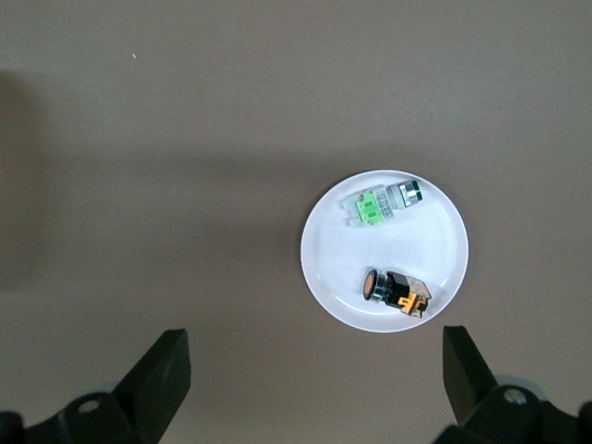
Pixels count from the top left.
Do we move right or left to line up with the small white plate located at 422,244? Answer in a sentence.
Relative to my fingers, the small white plate located at 422,244 is on my right.
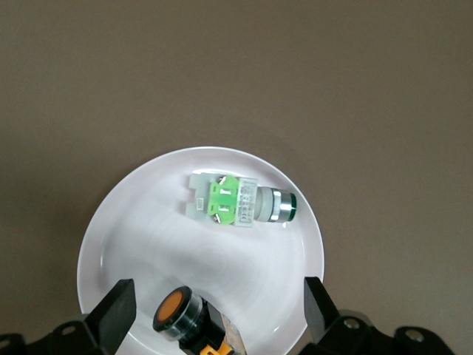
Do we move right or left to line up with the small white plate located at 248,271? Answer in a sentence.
Relative to my fingers, the small white plate located at 248,271 is on my right.
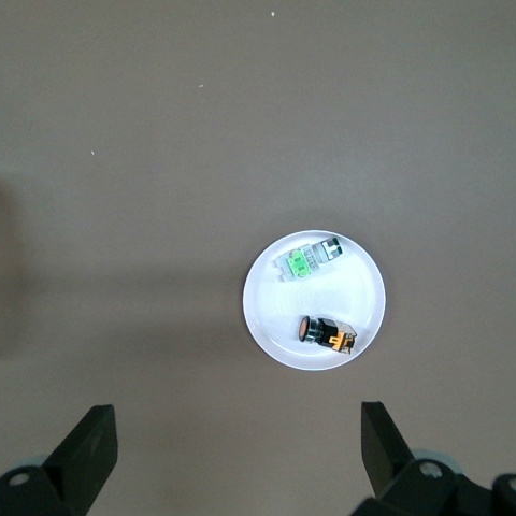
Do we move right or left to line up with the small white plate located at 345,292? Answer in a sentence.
Relative to my fingers, the small white plate located at 345,292 is on my right.
